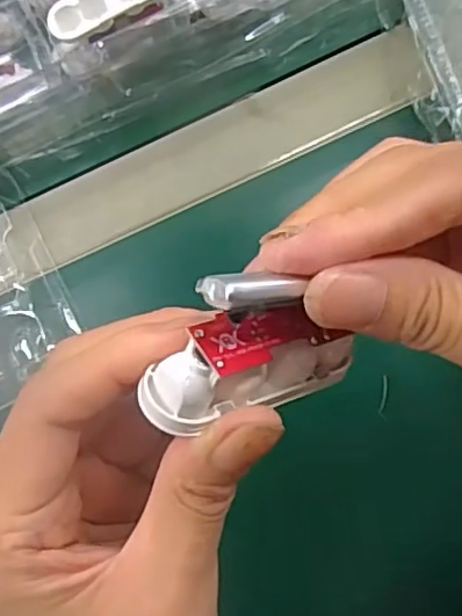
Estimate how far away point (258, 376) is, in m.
0.155
